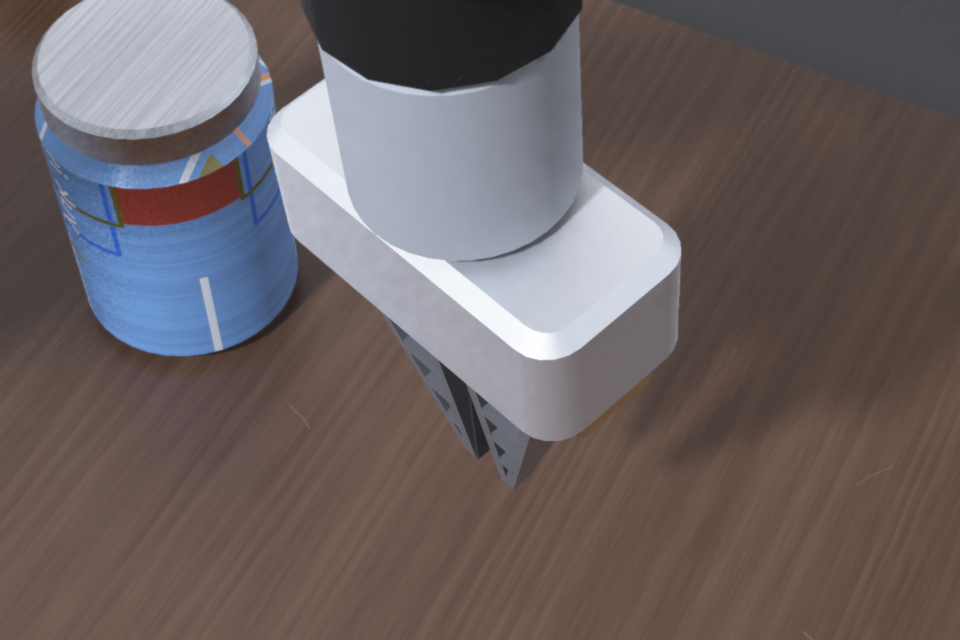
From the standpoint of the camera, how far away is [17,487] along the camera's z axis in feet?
1.813

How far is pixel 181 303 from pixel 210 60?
0.084 meters

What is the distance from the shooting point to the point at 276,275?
0.573m

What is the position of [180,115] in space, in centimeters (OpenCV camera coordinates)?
(-8.7, -5.9, 50.1)

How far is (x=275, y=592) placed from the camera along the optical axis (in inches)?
20.82

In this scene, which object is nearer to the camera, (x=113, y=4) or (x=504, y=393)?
(x=504, y=393)

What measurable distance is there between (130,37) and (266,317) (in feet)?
0.357

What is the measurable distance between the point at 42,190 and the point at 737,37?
3.602 ft

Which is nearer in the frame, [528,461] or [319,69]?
[528,461]

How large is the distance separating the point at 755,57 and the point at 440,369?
11.69 inches

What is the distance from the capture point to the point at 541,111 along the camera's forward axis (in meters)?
0.324

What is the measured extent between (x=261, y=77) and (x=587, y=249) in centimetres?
21.1

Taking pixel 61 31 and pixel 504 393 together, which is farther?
pixel 61 31

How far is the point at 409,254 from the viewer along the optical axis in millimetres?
359

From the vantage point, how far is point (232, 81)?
50.9cm

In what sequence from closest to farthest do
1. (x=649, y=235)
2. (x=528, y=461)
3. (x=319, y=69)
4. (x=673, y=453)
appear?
1. (x=649, y=235)
2. (x=528, y=461)
3. (x=673, y=453)
4. (x=319, y=69)

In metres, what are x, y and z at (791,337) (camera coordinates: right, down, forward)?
(0.106, 0.006, 0.587)

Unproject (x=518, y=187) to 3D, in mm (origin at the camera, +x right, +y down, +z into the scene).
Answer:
(7, -26, 336)

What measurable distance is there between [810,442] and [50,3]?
1.148 ft

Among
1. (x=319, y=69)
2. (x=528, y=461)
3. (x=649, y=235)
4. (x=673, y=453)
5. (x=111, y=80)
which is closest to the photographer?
(x=649, y=235)

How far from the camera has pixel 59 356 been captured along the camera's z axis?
58.4 cm

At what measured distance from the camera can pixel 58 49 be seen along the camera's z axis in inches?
20.41

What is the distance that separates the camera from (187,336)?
56.8 cm
